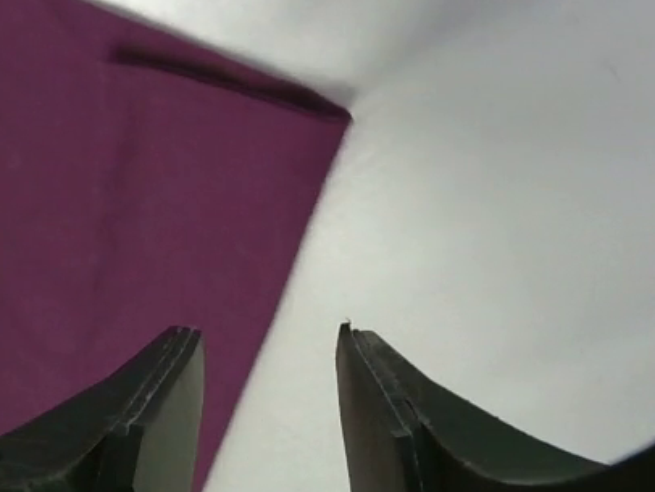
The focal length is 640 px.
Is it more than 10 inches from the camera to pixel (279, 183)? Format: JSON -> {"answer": false}
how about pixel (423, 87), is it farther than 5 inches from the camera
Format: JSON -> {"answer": true}
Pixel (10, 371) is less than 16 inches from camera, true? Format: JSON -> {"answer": true}
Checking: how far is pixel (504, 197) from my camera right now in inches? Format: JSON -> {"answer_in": 8.8}
